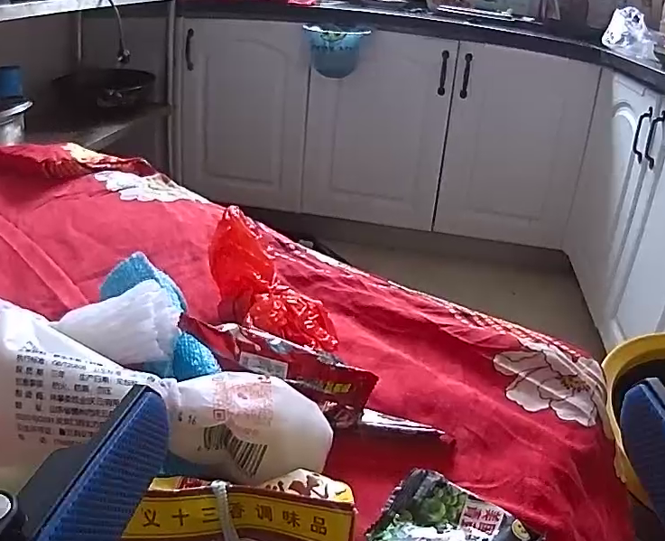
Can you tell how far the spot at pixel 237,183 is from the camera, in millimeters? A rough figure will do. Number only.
1736
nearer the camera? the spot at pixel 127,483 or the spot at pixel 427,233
spot at pixel 127,483
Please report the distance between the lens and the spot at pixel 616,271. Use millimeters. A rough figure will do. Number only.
1162
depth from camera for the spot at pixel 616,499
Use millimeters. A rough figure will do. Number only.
320
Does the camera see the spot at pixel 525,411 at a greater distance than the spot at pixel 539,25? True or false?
false
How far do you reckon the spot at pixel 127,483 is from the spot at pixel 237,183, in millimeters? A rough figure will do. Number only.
1693
